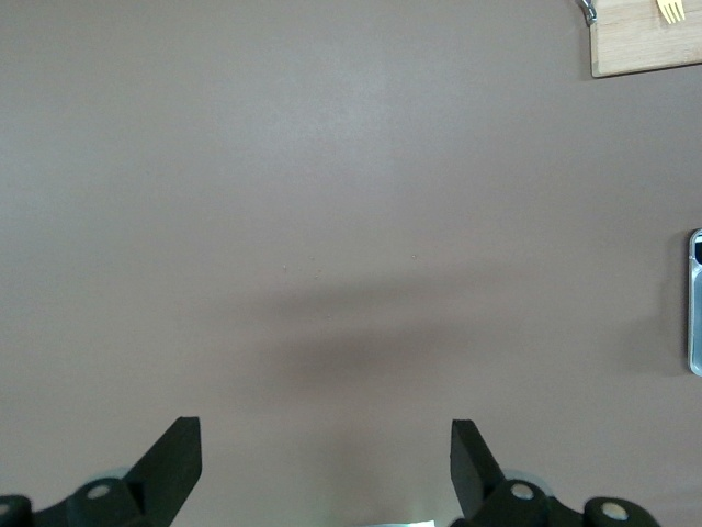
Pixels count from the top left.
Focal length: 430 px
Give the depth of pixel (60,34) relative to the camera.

51.3 cm

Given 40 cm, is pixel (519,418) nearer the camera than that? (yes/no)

no

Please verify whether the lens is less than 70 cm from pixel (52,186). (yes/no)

yes

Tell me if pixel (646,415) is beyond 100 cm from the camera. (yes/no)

no

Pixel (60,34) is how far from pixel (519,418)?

77.8 cm

